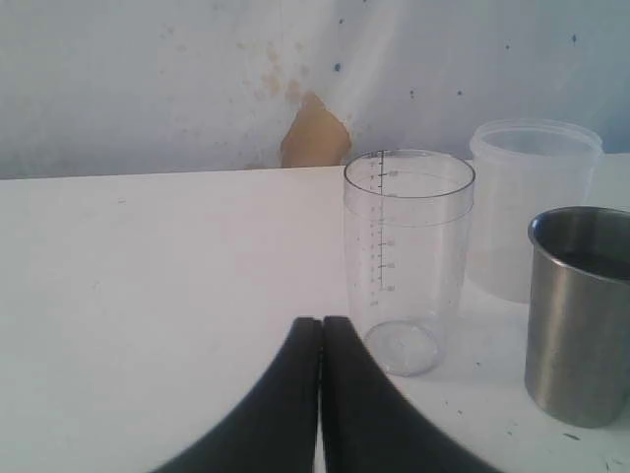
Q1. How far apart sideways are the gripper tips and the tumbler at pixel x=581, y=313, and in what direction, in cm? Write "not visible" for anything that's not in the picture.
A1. Right 14.6 cm.

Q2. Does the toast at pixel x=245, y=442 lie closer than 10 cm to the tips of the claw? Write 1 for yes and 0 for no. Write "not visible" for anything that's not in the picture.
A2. not visible

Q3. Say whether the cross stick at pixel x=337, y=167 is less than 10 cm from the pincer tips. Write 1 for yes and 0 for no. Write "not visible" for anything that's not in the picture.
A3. not visible

